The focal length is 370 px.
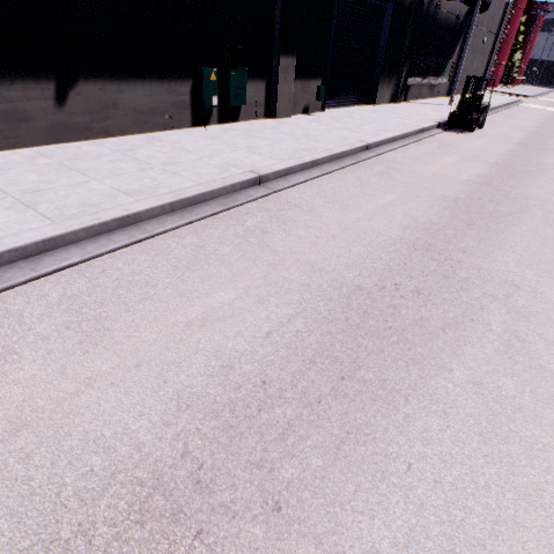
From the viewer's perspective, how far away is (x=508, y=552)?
2314 mm

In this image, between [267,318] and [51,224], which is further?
[51,224]

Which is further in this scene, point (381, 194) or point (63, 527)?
point (381, 194)

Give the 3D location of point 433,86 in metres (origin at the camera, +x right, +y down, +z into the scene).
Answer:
(10.89, -13.25, 24.67)

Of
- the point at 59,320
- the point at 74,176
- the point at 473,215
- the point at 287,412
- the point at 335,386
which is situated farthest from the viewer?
the point at 473,215

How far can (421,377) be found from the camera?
3537 mm

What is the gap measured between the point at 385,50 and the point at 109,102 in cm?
1465

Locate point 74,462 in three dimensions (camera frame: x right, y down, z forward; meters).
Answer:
(-1.40, 1.29, 2.73)

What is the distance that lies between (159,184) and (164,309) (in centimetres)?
328

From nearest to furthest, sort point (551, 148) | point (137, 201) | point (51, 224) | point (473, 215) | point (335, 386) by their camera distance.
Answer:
point (335, 386) < point (51, 224) < point (137, 201) < point (473, 215) < point (551, 148)

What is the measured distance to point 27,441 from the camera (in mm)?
2845

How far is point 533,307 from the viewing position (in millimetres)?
4675

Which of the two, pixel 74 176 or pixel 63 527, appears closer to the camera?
pixel 63 527

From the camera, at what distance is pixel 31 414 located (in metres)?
3.03

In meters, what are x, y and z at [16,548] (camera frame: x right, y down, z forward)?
(-1.49, 1.57, 2.29)

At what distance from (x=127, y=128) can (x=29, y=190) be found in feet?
12.9

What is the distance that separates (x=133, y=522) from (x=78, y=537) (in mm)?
304

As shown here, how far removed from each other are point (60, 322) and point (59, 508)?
6.38 ft

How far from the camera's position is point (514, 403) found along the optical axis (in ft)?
10.9

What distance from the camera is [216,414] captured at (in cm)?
309

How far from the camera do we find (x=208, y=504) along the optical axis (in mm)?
2513

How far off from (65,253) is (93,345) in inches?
70.4

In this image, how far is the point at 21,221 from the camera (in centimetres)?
513
